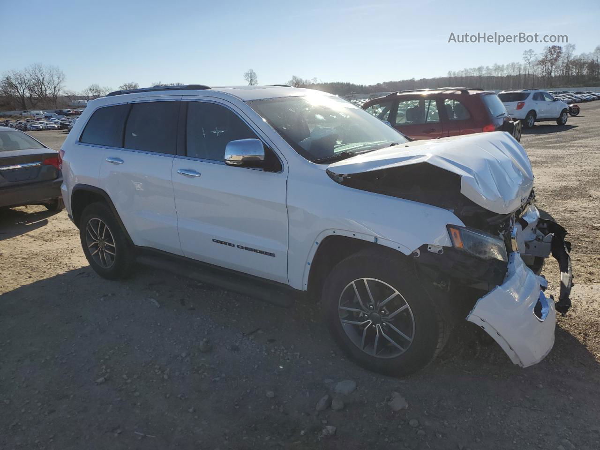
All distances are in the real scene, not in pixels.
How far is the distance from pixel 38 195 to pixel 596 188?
959cm

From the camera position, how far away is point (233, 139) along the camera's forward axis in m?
3.70

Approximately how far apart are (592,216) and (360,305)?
482 cm

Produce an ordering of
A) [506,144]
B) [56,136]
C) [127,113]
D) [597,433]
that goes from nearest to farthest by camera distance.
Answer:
1. [597,433]
2. [506,144]
3. [127,113]
4. [56,136]

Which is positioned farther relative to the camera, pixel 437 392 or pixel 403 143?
pixel 403 143

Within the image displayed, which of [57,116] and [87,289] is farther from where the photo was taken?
[57,116]

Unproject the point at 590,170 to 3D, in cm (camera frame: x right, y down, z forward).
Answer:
(613, -114, 960)

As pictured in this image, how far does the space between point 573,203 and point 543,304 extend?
510cm

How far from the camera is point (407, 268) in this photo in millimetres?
2838

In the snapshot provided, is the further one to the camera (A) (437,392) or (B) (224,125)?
(B) (224,125)

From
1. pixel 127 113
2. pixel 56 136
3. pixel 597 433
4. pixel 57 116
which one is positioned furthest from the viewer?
pixel 57 116

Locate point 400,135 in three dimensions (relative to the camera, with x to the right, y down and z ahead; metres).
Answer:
(0.96, -0.86, 4.39)

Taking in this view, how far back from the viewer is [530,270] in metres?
2.91

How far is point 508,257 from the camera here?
2.87m

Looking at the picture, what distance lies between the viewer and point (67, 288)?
194 inches

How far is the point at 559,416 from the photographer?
2662 mm

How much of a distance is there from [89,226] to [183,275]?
1.63 m

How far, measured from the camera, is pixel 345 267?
306 centimetres

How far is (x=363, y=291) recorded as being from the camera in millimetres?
3080

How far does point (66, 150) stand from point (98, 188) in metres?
0.79

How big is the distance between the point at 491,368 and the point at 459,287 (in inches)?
29.5

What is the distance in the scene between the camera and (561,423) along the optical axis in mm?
2598

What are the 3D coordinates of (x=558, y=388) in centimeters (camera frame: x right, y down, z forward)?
(165, 104, 290)
